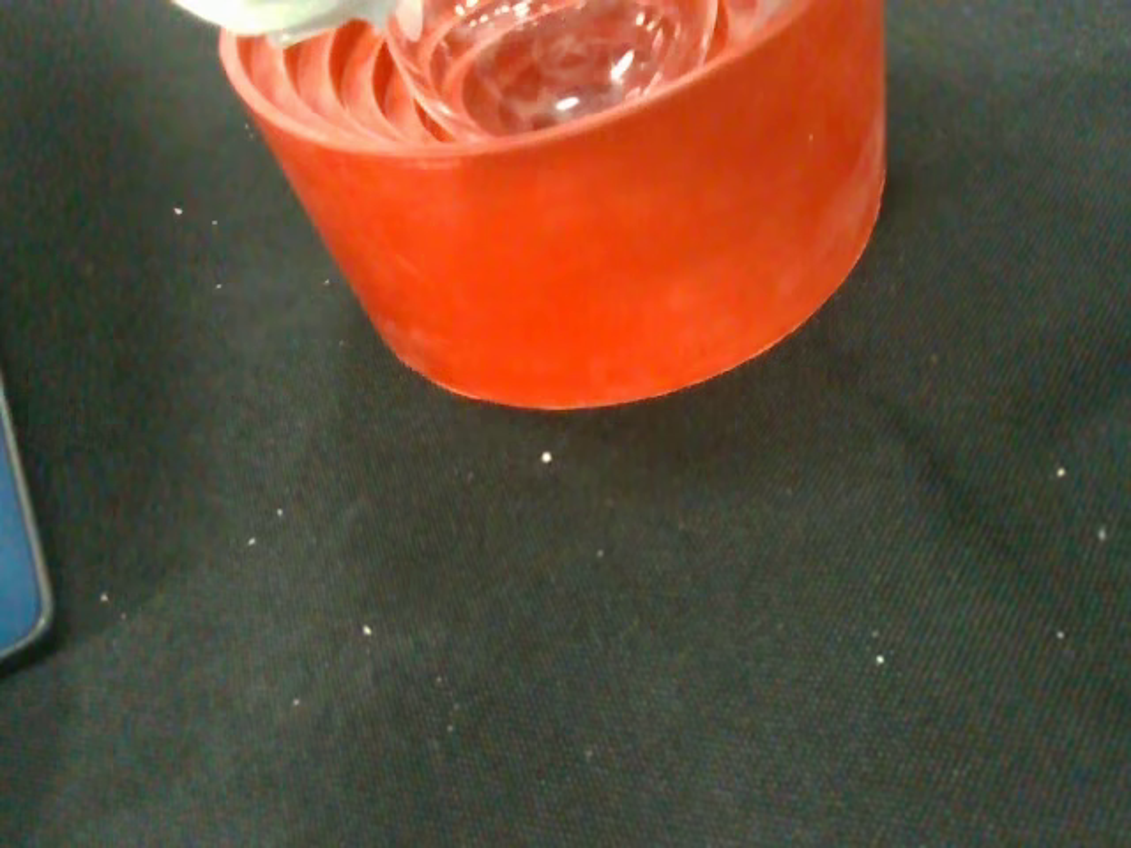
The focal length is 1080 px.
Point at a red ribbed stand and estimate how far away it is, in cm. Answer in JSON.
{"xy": [584, 232], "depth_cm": 13.6}
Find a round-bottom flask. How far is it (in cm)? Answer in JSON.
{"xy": [539, 60], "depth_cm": 16.5}
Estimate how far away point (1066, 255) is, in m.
0.158
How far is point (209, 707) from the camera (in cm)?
14.6
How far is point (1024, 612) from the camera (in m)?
0.127
